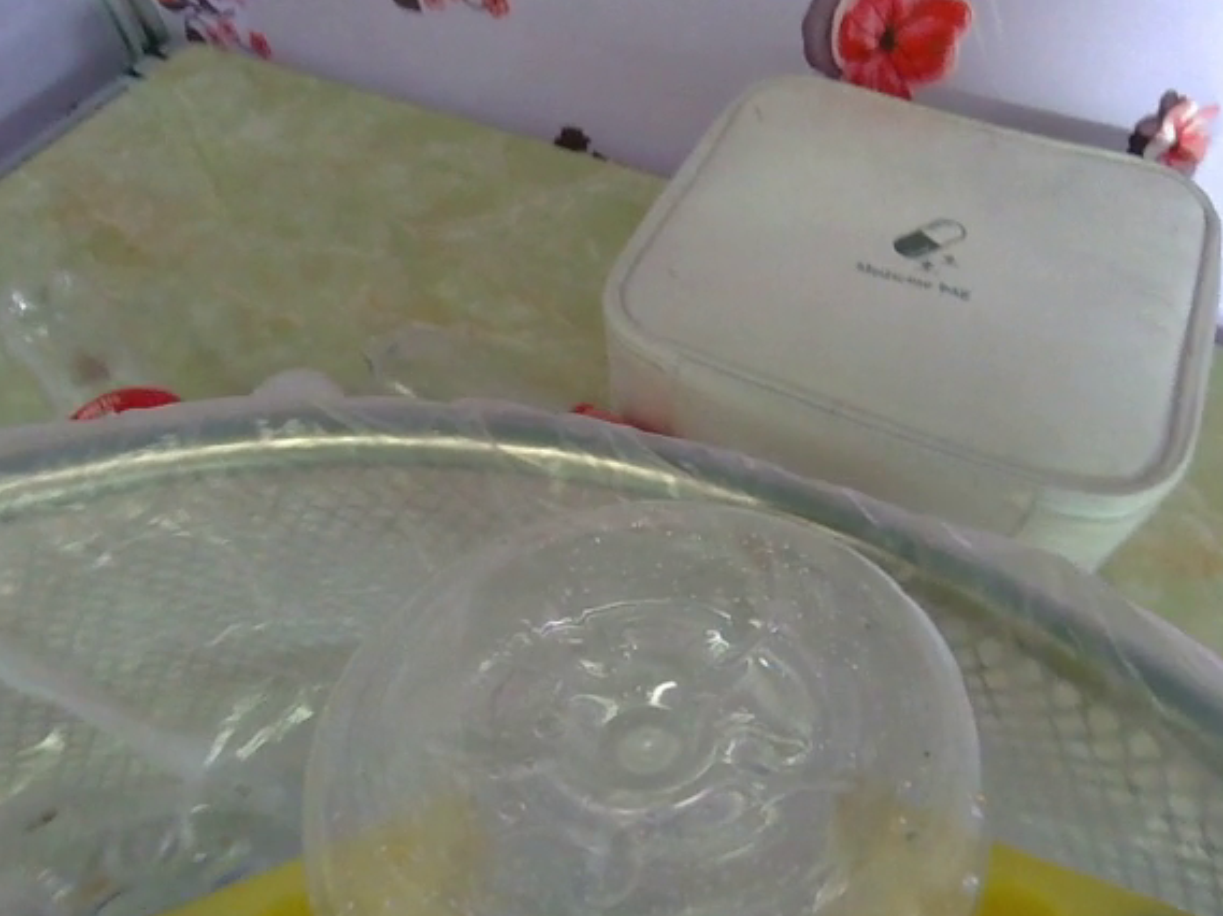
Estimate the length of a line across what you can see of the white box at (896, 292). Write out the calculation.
True size ~ 25.7 cm
Edge pixels: (650, 214), (1203, 391)
Apparent size = sqrt((1203 - 650)**2 + (391 - 214)**2) = 581 px
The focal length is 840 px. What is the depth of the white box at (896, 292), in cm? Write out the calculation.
Depth = focal length * true size / apparent size = 840 * 25.7 / 581 = 37.2 cm
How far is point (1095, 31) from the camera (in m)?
0.41
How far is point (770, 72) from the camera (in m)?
0.50
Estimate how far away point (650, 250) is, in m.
0.39
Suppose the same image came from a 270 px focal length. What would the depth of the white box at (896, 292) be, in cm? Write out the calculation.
Depth = focal length * true size / apparent size = 270 * 25.7 / 581 = 11.9 cm
